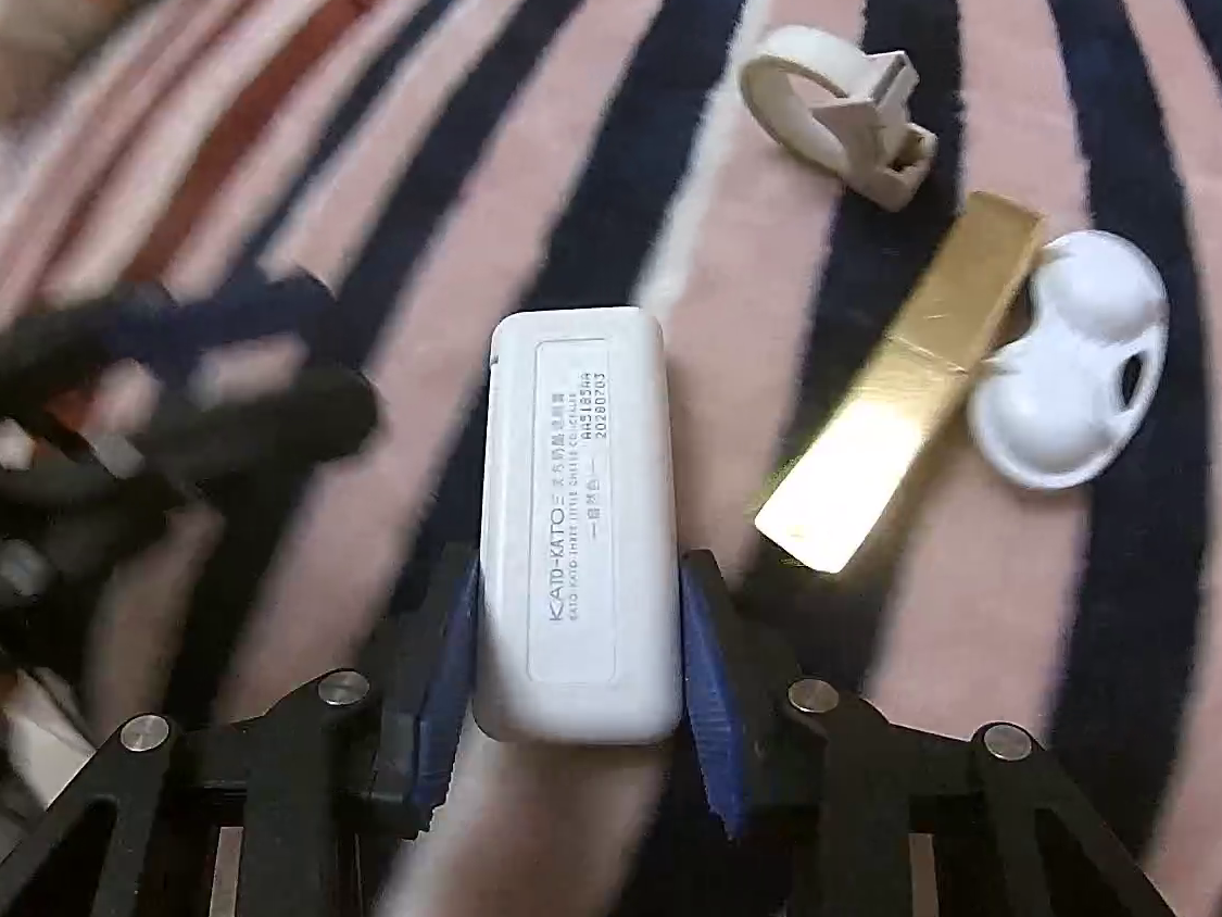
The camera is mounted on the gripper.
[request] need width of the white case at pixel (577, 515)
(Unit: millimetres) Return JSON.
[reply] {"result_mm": 34}
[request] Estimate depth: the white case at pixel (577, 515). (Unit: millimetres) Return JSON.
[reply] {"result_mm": 114}
